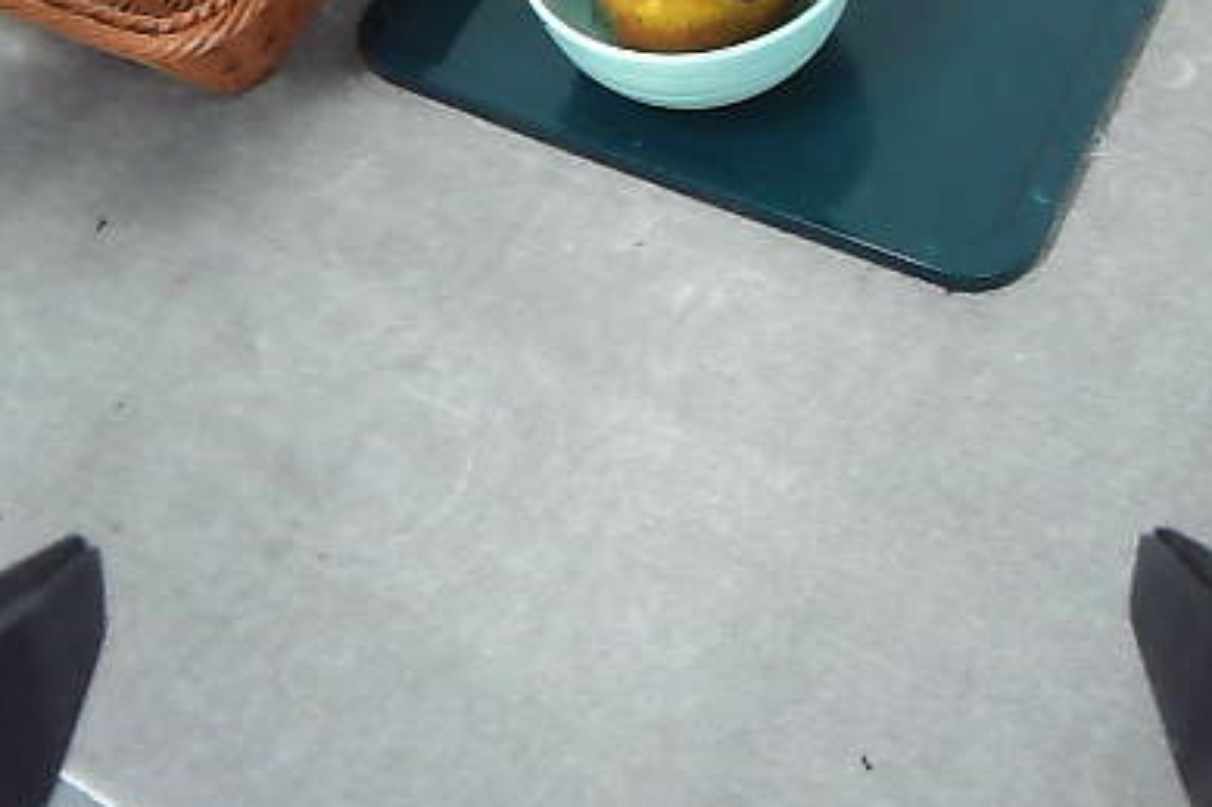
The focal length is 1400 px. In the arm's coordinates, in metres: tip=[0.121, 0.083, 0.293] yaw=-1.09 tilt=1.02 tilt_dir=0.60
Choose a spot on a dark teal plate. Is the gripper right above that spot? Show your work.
Dark teal plate: pixel (970, 107)
Going straight down, the gripper lands: below the image
Gap right in the image ≈ 0.074 m
Gap up in the image ≈ 0.276 m
Image right, in the arm's axes = (cos(yaw), sin(yaw)) = (cos(-1.09), sin(-1.09)) = (0.462, -0.887)
Image up, in the arm's axes = (-sin(yaw), cos(yaw)) = (0.887, 0.462)
Move = gap right * image right + gap up * image up = 0.074 * (0.462, -0.887) + 0.276 * (0.887, 0.462) = (0.279, 0.062) m
Target = tip + move = (0.121, 0.083) + (0.279, 0.062) = (0.400, 0.145) m
Length of the move = sqrt(0.279^2 + 0.062^2) = 0.286 m
Lined up (within 0.02 m)? 0.286 >= 0.02, so no
